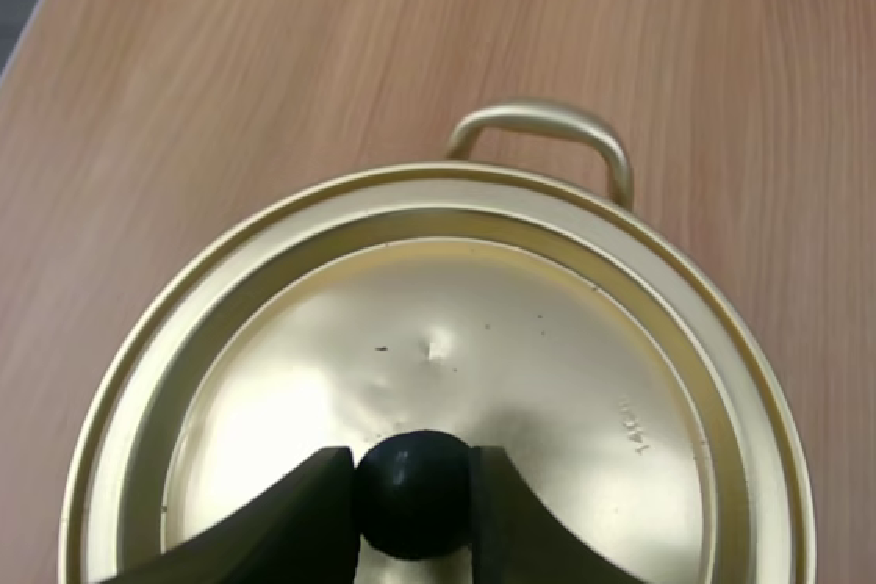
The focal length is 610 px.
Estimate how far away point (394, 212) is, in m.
0.156
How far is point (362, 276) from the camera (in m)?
0.158
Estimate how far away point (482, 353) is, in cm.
15.1
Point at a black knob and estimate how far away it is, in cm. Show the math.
Pixel: (413, 481)
Edge pixels: (412, 432), (412, 559)
Apparent span = 559 - 432 = 127 px
Real span ≈ 2.5 cm
Depth = focal length * real span / apparent span = 610 * 2.5 / 127 = 12.0 cm
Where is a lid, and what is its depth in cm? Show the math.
Pixel: (493, 306)
Edge pixels: (138, 324), (789, 413)
Apparent span = sqrt((789 - 138)^2 + (413 - 324)^2) = 657 px
Real span ≈ 15.8 cm
Depth = focal length * real span / apparent span = 610 * 15.8 / 657 = 14.7 cm
